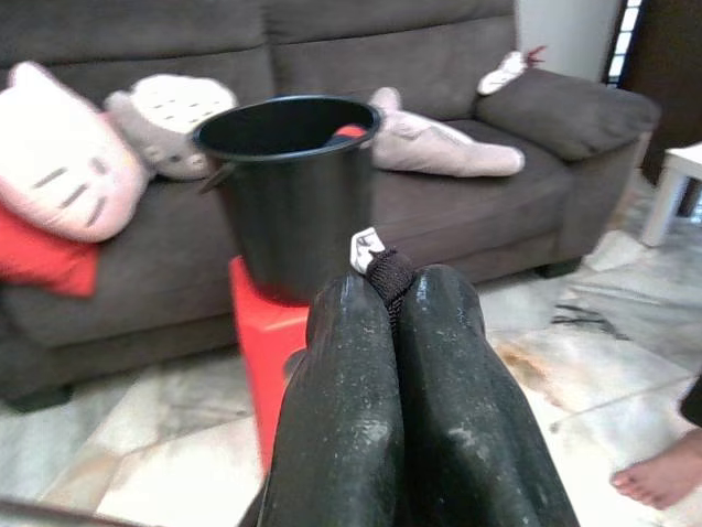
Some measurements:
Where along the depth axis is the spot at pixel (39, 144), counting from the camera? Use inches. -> 33.2 in.
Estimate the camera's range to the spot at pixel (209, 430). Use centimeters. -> 105.2 cm.
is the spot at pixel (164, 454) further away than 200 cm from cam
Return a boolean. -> False
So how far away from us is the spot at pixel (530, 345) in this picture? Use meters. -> 1.203 m.
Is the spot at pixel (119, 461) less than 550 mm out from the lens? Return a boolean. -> False
